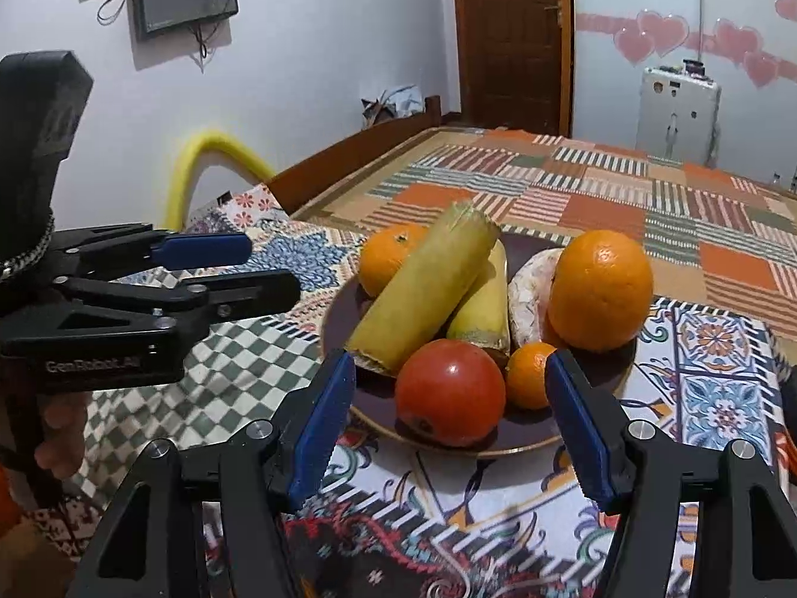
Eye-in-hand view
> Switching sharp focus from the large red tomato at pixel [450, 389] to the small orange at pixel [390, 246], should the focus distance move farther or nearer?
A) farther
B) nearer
A)
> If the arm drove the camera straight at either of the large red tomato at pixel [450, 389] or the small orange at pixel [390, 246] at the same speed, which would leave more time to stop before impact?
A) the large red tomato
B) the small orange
B)
